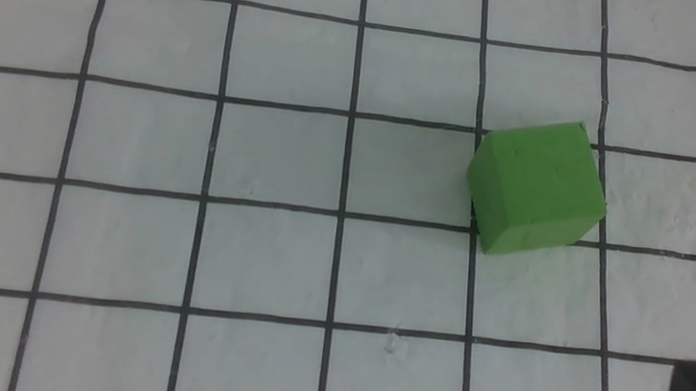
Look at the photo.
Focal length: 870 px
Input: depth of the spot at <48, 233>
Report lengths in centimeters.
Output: About 29.5 centimeters.
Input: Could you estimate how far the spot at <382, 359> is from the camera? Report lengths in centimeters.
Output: Estimated at 29.0 centimeters.
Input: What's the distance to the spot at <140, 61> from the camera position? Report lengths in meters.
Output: It's 0.322 meters away.
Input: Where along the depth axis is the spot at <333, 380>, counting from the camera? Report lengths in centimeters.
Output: It's roughly 28.6 centimeters from the lens.
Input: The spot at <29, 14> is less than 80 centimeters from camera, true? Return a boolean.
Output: true
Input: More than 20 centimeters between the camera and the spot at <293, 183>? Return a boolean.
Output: true
